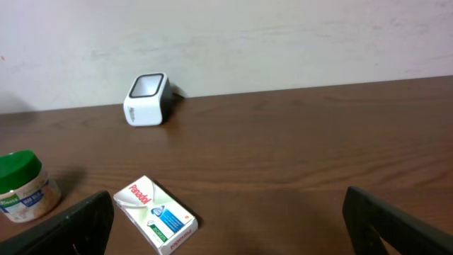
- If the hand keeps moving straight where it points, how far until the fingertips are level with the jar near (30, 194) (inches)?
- 6.5 inches.
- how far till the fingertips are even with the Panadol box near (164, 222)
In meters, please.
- 0.121 meters.
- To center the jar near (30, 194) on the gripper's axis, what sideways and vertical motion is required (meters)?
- 0.261 meters to the left, 0.138 meters down.
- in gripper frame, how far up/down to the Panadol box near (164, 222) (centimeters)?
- 13.7 centimeters down.
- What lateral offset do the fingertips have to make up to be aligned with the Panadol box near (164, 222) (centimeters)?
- 6.9 centimeters to the left.
